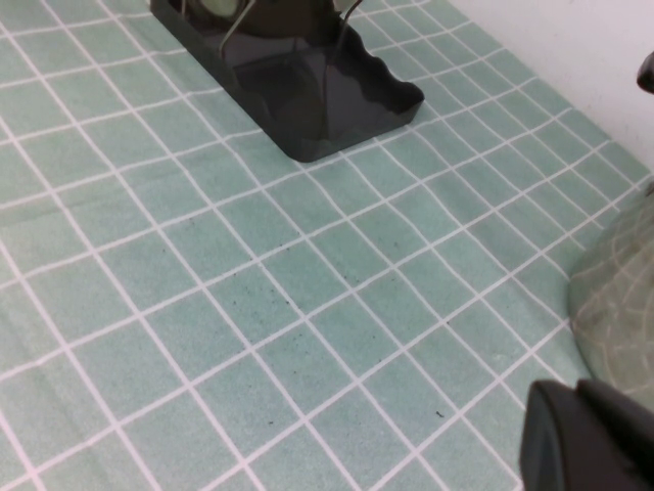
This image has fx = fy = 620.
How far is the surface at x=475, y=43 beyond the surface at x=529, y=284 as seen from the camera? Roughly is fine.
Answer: 0.22 m.
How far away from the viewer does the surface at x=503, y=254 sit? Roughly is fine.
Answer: 0.47 m.
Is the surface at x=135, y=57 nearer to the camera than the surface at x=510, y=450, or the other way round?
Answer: The surface at x=510, y=450.
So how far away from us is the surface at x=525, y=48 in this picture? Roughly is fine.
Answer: 0.67 m.
